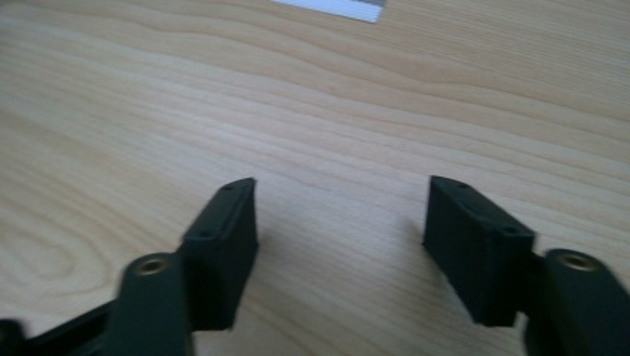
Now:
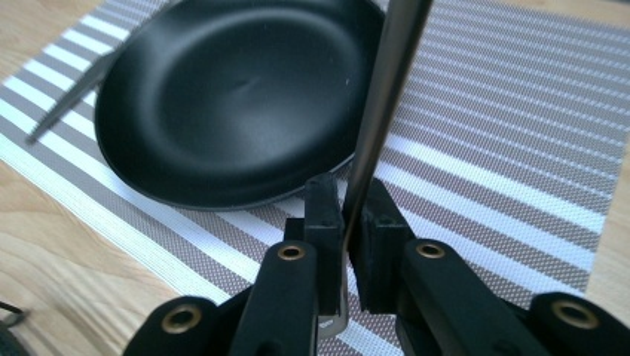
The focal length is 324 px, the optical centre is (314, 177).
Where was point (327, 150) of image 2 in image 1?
out of view
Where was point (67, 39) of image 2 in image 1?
out of view
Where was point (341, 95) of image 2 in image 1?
out of view
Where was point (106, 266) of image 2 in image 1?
out of view
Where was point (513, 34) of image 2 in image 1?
out of view
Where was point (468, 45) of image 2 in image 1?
out of view
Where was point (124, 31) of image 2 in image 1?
out of view
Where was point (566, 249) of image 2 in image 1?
out of view
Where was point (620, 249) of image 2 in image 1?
out of view
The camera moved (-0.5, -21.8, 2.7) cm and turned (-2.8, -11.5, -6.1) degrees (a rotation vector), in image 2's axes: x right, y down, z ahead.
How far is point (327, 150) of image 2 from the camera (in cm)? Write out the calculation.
In image 1: out of view, so can't triangulate
Depth ≈ 19.2 cm
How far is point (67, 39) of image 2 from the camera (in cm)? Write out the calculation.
In image 1: out of view, so can't triangulate
Depth ≈ 30.4 cm
